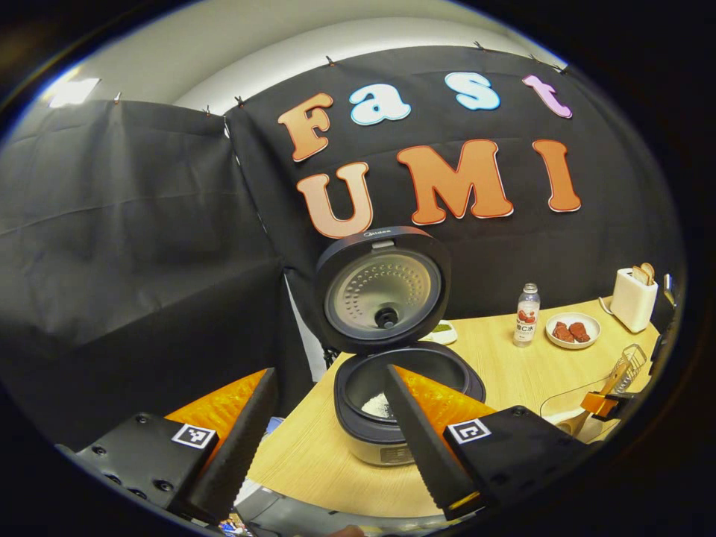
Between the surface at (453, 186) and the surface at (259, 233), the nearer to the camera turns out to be the surface at (453, 186).
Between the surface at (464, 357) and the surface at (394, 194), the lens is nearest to the surface at (464, 357).
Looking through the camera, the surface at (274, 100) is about 86.1 centimetres away.
